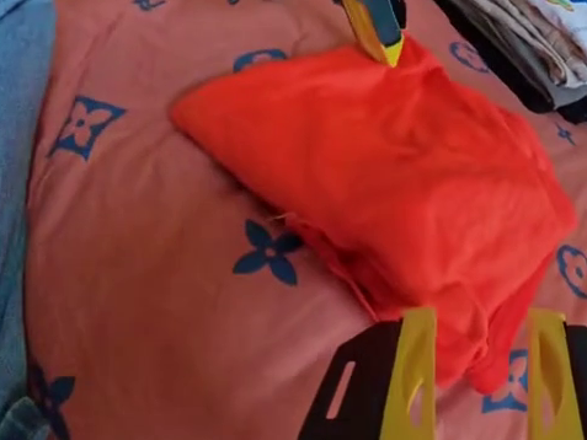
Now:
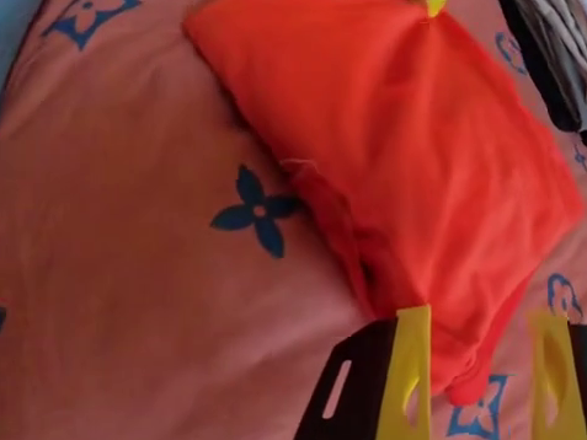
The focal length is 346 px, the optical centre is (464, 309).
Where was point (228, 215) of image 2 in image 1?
[245, 261]
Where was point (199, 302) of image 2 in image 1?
[236, 336]
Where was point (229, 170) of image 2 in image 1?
[238, 226]
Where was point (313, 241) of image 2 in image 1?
[320, 268]
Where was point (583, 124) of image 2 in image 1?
[556, 101]
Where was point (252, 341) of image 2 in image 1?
[286, 358]
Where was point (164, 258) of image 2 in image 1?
[200, 307]
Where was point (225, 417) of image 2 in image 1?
[274, 425]
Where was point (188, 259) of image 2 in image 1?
[221, 304]
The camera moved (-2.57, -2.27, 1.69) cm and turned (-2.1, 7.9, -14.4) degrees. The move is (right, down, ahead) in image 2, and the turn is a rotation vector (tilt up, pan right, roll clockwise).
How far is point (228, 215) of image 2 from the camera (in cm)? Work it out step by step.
Match in image 1: (245, 261)
Lens distortion: too large to triangulate
Estimated depth ≈ 14.7 cm
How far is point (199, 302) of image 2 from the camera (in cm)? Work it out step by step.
Match in image 1: (236, 336)
Lens distortion: too large to triangulate
Estimated depth ≈ 13.3 cm
